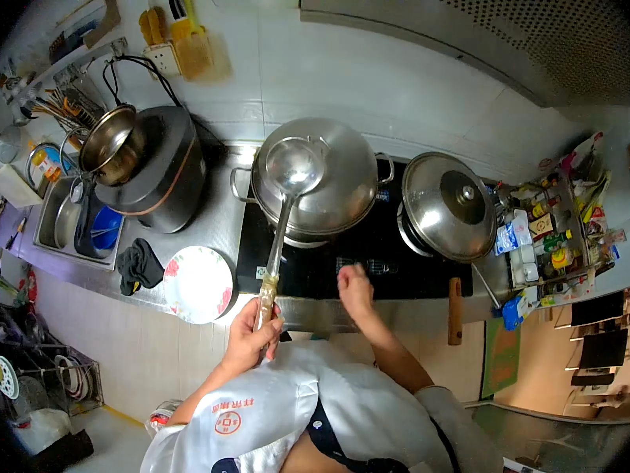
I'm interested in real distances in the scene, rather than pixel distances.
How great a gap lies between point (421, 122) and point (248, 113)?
520mm

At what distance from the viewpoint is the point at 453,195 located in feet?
1.745

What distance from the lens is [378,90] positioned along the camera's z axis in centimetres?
61.8

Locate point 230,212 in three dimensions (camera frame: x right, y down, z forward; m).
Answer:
(-0.247, -0.070, 0.675)

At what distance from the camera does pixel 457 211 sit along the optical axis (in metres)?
0.518

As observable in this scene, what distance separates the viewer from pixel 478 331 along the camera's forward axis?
50.31 inches

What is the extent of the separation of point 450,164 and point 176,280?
0.826 meters

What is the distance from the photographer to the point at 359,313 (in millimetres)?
480

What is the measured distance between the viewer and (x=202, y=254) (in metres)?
0.597

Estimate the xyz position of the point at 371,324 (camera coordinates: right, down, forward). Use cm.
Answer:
(11.4, 18.0, 46.3)

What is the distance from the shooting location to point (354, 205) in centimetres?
47.3

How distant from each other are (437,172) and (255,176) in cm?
45.2

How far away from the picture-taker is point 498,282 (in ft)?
2.374

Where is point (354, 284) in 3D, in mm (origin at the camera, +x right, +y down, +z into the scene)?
(86, 104, 512)

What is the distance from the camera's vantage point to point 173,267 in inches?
22.91
